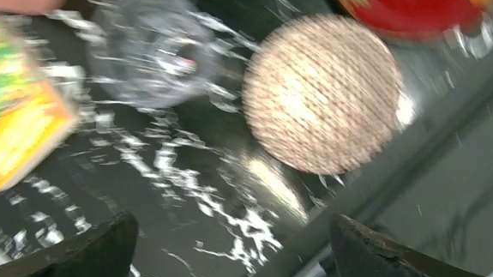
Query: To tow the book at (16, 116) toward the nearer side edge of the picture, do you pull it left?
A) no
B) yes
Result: B
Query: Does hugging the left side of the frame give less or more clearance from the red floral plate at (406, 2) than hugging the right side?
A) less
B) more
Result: B
